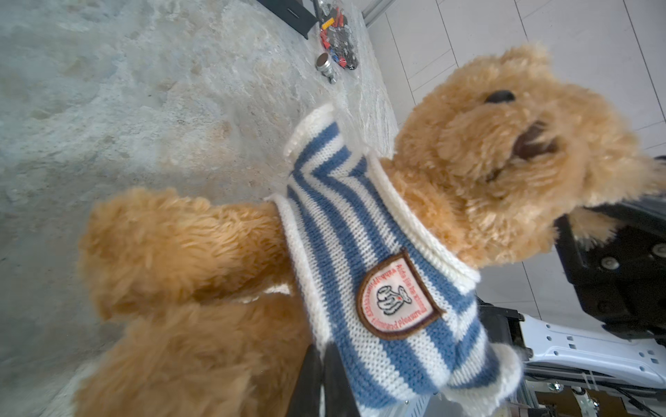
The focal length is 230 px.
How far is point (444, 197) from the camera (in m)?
0.123
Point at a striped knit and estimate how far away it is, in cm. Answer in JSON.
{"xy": [350, 223], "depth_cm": 11.7}
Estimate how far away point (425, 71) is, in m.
0.655
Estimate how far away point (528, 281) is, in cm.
61.2
